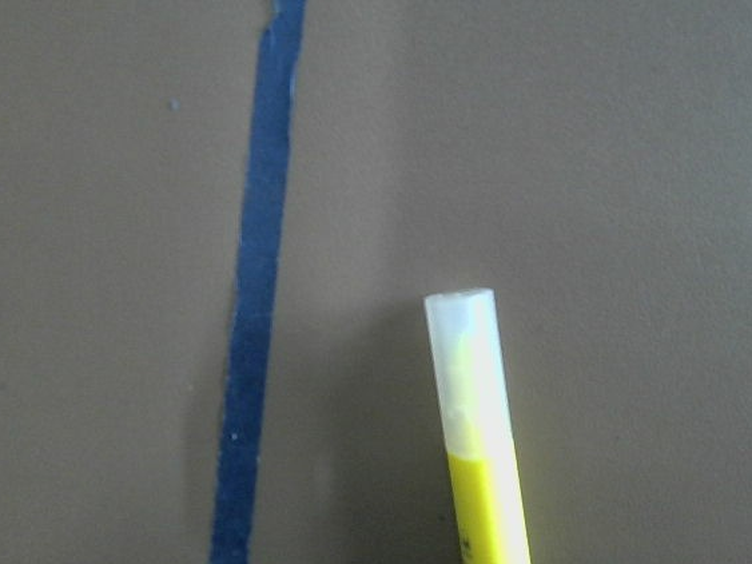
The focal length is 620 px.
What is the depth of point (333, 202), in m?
0.146
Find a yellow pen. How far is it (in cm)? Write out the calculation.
Position in the image: (481, 481)
Edge pixels: (445, 446), (513, 437)
Size in the image = sqrt((513 - 445)**2 + (446 - 437)**2) = 69 px
Real size ~ 1.6 cm
Distance = focal length * real size / size in the image = 620 * 1.6 / 69 = 14.4 cm
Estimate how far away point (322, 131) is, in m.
0.146
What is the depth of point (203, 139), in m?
0.147
